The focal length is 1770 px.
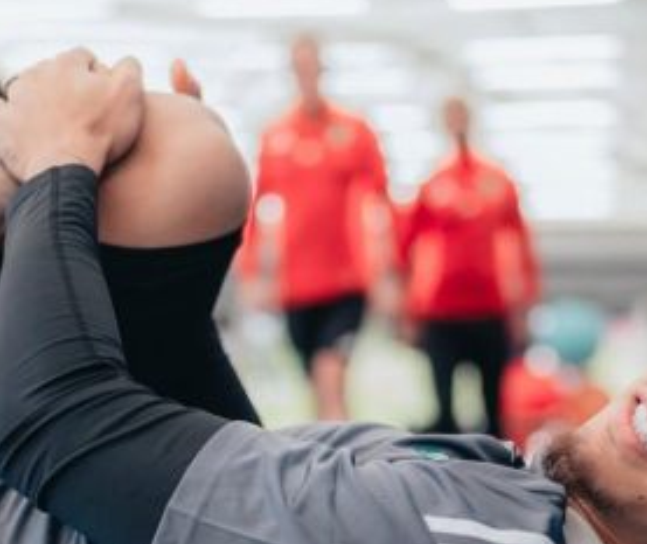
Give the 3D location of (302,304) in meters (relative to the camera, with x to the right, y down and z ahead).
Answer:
(-0.07, 0.12, 6.35)

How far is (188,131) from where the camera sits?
6.14ft

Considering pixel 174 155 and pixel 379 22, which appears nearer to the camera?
pixel 174 155

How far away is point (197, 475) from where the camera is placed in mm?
1602

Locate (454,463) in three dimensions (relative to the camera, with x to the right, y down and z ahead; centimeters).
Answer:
(13, 18, 169)

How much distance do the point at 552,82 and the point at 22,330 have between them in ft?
48.6

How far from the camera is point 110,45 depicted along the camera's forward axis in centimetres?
1415

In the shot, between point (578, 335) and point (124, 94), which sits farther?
point (578, 335)

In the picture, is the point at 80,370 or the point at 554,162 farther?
the point at 554,162

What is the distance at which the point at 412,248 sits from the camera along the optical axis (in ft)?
23.2

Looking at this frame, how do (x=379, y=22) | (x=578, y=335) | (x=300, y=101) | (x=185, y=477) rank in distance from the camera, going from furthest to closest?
(x=578, y=335) > (x=379, y=22) > (x=300, y=101) > (x=185, y=477)

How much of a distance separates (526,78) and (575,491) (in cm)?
1447

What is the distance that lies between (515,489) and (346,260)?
4.58 m

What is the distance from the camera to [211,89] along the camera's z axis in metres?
16.5

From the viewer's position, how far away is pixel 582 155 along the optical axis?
2004 centimetres

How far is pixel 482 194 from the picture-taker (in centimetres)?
719

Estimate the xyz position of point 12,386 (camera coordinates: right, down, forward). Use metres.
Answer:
(-0.28, 0.10, 1.64)

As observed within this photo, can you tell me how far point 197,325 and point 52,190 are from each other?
26 cm

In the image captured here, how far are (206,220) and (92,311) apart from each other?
22 cm

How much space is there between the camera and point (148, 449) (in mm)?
1607

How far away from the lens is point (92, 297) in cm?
167

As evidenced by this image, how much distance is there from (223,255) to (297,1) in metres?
10.9

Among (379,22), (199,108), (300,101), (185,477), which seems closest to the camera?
(185,477)
